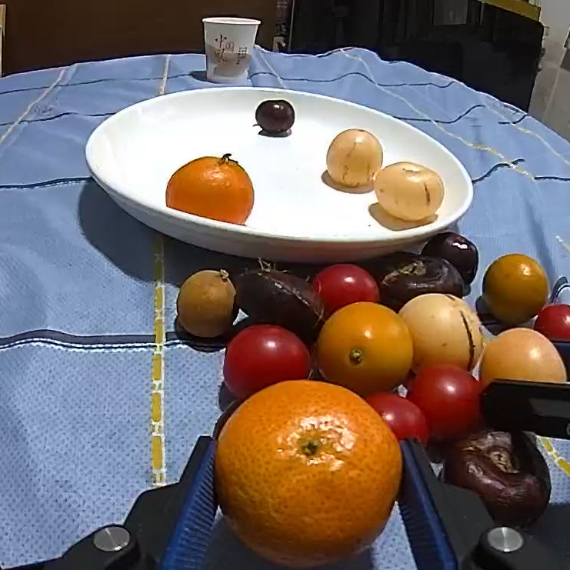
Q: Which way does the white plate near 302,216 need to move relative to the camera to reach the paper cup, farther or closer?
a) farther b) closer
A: a
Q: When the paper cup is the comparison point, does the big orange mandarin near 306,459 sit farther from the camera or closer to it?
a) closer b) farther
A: a
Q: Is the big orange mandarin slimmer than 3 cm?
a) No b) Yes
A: a
